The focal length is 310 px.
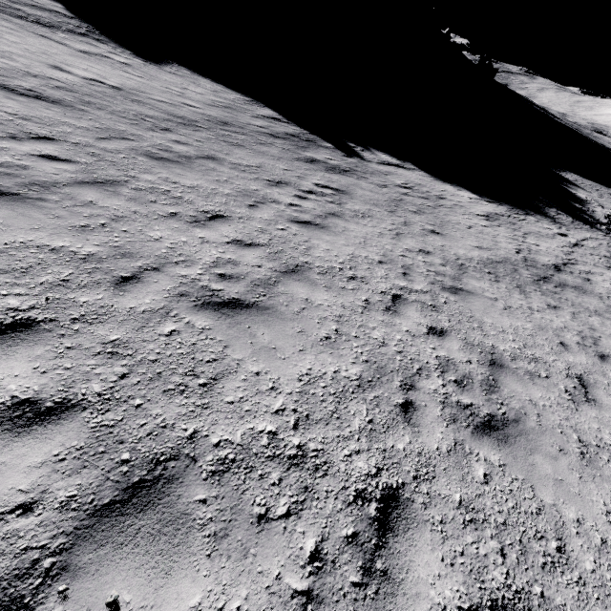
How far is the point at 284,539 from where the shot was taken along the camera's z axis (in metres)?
2.48

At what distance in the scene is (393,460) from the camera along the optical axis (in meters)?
3.38

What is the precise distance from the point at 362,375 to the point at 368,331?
41.0 inches

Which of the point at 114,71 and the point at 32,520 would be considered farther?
the point at 114,71

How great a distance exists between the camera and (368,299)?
595 cm

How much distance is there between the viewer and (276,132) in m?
15.4

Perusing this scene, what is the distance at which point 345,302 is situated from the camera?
558cm

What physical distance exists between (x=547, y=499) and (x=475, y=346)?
279 cm

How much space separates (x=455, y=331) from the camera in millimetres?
6125

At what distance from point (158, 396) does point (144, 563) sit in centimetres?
133

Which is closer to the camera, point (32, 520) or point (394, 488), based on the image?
point (32, 520)

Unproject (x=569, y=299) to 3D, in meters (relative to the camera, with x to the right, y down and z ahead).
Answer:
(8.82, -0.21, 10.20)

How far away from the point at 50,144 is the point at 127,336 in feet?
19.3

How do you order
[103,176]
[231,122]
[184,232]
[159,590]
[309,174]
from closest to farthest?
[159,590] < [184,232] < [103,176] < [309,174] < [231,122]

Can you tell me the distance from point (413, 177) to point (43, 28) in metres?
21.2

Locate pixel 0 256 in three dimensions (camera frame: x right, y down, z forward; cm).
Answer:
(-373, -60, 373)

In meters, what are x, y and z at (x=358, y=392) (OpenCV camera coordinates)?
(0.69, 1.14, 3.98)

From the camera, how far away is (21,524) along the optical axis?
2049 millimetres

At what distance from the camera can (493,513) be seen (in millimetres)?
3281

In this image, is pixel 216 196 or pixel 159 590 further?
pixel 216 196

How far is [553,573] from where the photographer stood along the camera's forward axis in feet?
9.82

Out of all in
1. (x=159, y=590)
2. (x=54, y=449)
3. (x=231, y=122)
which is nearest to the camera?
(x=159, y=590)

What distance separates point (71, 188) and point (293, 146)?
1083 cm
